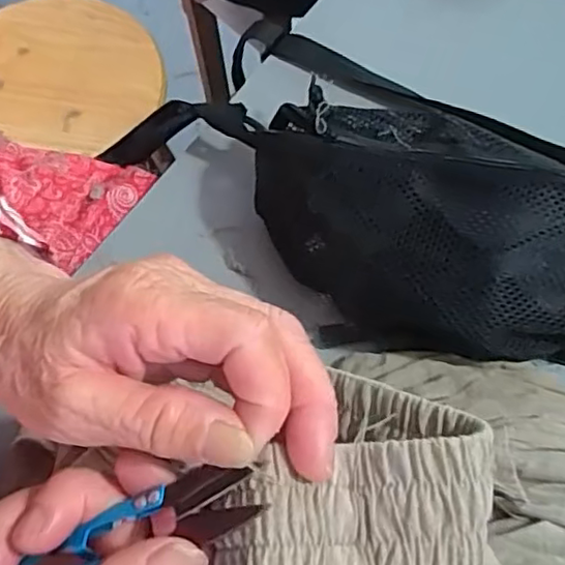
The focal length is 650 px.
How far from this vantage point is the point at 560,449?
30.4 centimetres

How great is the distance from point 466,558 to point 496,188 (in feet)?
0.70

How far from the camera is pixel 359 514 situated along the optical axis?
0.20m

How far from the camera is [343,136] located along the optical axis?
386 mm

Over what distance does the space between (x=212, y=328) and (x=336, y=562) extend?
0.08 m

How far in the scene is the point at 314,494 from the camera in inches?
7.96

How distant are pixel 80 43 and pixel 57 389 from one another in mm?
669

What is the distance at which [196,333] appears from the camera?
0.18 metres

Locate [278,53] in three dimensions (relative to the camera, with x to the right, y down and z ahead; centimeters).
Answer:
(-0.3, -18.5, 50.9)

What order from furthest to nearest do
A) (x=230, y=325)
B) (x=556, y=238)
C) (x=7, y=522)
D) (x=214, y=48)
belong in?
(x=214, y=48), (x=556, y=238), (x=7, y=522), (x=230, y=325)

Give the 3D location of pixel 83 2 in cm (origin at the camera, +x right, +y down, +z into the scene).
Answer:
(-24.3, -34.1, 76.4)

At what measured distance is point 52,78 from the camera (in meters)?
0.74

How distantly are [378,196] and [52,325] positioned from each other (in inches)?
8.72

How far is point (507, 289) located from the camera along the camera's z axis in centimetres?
35.7

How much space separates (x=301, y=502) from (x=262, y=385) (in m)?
0.04

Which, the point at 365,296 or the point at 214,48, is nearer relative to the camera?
the point at 365,296

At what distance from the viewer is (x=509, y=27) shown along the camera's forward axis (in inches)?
21.24

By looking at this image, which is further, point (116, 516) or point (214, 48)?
point (214, 48)

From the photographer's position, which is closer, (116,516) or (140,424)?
(140,424)

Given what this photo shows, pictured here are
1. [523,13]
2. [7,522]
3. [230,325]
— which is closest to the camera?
[230,325]

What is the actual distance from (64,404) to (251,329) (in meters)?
0.06

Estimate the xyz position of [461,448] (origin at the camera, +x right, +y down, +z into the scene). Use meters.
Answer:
(0.054, 0.050, 0.203)

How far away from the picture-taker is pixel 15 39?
0.76m
